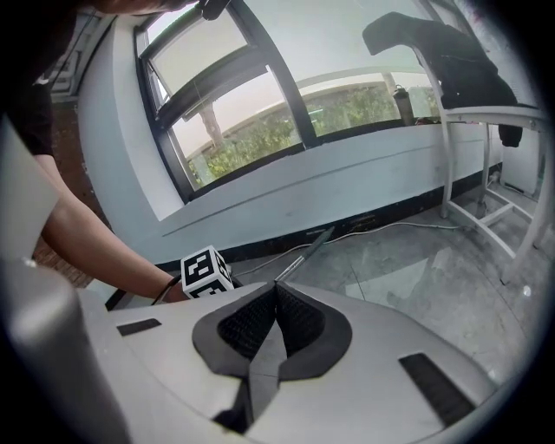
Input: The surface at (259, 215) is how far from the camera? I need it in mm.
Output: 526mm
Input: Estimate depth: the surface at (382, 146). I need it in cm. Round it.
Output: 35cm
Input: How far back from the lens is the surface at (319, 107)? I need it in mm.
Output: 573mm
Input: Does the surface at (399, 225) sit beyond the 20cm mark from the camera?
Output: yes
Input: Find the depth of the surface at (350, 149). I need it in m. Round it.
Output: 0.37m
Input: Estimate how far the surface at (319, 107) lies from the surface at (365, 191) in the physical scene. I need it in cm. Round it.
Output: 54cm
